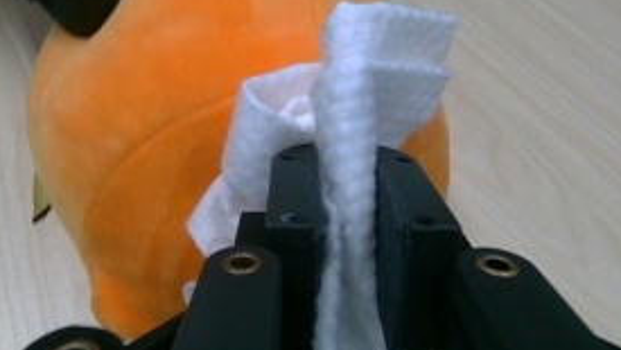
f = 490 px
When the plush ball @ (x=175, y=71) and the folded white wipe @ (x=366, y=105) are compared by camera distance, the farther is the plush ball.
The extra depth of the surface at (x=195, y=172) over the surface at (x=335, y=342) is 2.4 cm.
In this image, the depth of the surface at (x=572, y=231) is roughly 20.2 cm.
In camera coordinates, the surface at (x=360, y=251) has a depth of 8.8 cm.
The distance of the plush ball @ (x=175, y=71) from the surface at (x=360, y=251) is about 6.4 cm.
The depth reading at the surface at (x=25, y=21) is 24.2 cm.
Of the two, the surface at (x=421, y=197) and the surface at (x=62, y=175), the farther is the surface at (x=62, y=175).
